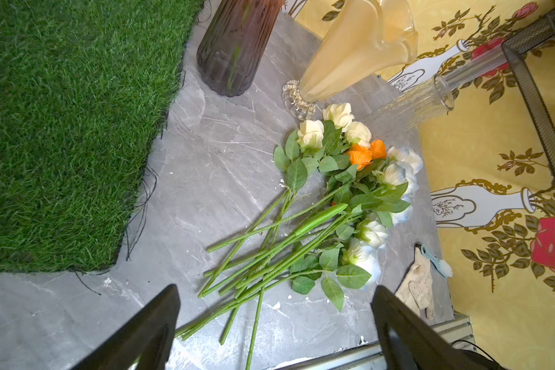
Input: Scanning upward from the bottom edge of the image, which of the cream rose at (311, 131) or the dark purple ribbed vase at (233, 44) do you hit first?
Output: The cream rose.
Input: Which fits the blank to make this true, farther from or closer to: 'the orange flower at (360, 154) is ___ the camera than the dark purple ribbed vase at (233, 44)'?
Output: Farther from.
Input: Suppose you skip the orange flower at (360, 154) except when it is nearer the camera than the dark purple ribbed vase at (233, 44). Do you skip the orange flower at (360, 154)?
Output: Yes.
Input: If you stuck a marker halfway between the dark purple ribbed vase at (233, 44) and the orange flower at (360, 154), which side of the marker would the dark purple ribbed vase at (233, 44) be on, left or right?
Output: Left.
Input: If the gripper ignored the item closer to the image's top edge, which of the dark purple ribbed vase at (233, 44) or the cream rose at (311, 131) would it pick?
Output: The cream rose.
Input: If a vertical line is drawn on the image halfway between the orange flower at (360, 154) and the dark purple ribbed vase at (233, 44), is the dark purple ribbed vase at (233, 44) to its left or right?
Output: Left.
